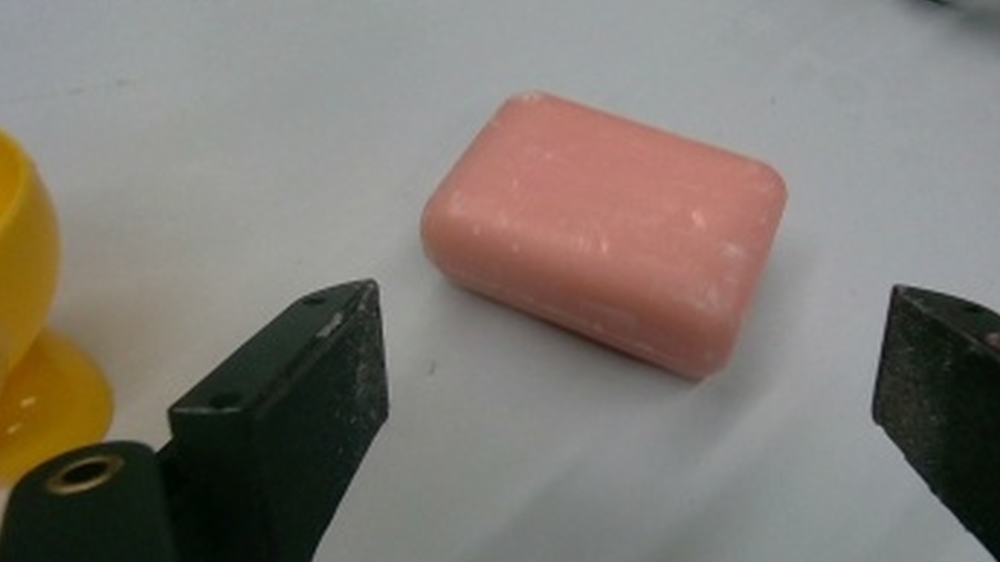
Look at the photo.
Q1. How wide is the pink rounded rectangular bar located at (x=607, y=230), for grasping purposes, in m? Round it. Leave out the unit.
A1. 0.07

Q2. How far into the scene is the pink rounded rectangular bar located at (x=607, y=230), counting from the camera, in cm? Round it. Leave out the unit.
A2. 14

